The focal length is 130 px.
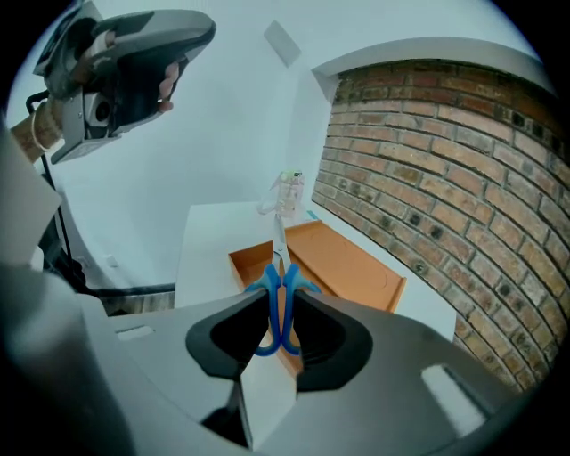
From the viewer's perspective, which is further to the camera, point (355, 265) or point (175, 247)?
point (175, 247)

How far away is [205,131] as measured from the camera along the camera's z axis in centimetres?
41.8

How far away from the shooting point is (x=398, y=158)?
13.31 inches

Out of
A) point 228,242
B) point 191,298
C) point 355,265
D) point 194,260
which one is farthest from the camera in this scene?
point 228,242

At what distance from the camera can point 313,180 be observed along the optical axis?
708 millimetres

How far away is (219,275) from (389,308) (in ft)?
1.007

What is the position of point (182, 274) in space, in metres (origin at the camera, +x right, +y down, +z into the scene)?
(-0.205, 0.101, 0.221)

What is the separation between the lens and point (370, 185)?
44.9cm

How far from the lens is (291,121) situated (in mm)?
513

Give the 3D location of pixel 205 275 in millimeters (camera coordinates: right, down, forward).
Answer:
(-157, 102, 234)

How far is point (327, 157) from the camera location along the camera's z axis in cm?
61.3

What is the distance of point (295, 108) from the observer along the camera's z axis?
0.485 metres

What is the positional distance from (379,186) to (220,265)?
0.553m

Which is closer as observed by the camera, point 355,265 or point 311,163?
point 355,265

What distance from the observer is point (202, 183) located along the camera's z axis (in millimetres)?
494

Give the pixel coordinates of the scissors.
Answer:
(280, 266)

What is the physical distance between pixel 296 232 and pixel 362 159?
0.424m

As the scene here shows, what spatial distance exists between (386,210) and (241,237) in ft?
1.602
